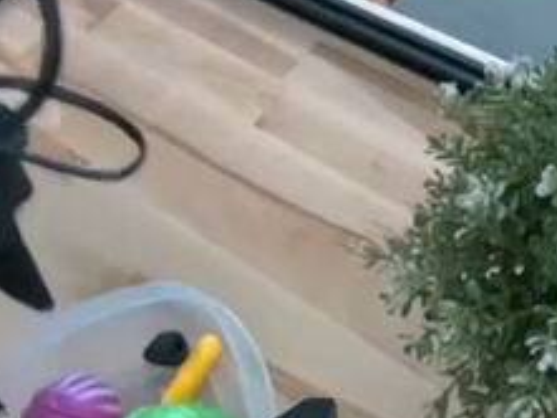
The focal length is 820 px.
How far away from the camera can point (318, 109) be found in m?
0.61

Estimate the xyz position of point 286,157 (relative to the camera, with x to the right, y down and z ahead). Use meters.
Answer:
(0.008, -0.035, 0.593)

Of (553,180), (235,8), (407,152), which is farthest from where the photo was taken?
(235,8)

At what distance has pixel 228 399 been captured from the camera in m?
0.50

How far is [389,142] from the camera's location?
573 mm

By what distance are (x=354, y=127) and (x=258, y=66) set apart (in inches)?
3.96

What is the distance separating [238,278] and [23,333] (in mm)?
144

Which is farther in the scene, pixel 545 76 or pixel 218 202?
pixel 218 202

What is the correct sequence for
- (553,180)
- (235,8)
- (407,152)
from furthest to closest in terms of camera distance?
(235,8) > (407,152) > (553,180)

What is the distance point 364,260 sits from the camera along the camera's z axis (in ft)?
1.73

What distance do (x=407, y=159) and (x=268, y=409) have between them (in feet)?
0.64

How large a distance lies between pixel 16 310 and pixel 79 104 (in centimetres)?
16.7

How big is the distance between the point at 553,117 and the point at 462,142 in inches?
1.77

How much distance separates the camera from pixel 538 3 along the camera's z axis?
179.9 centimetres

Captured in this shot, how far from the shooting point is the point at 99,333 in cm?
52.0

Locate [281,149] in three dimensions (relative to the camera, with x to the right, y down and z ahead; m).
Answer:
(0.005, -0.041, 0.597)

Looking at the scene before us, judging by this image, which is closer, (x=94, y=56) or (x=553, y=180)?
(x=553, y=180)

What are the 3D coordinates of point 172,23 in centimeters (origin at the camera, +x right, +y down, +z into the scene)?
(-7.7, -14.4, 70.0)

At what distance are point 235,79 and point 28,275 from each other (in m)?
0.25

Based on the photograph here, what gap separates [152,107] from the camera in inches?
25.82

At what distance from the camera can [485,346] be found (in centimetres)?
30.3

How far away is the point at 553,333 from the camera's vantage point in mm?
279
